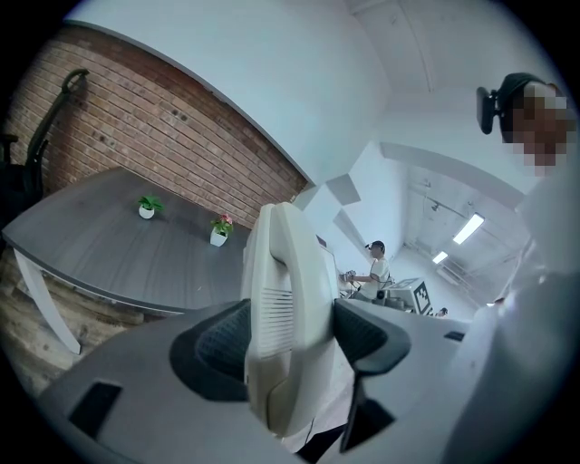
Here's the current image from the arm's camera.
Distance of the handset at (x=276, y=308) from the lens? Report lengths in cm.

about 9.2cm

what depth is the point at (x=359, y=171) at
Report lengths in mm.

about 1021mm

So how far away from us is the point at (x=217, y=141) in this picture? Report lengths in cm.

about 73.5cm

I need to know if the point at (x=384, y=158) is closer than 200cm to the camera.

yep

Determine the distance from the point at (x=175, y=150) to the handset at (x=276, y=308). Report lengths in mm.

about 1048mm

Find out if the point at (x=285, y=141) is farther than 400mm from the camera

yep

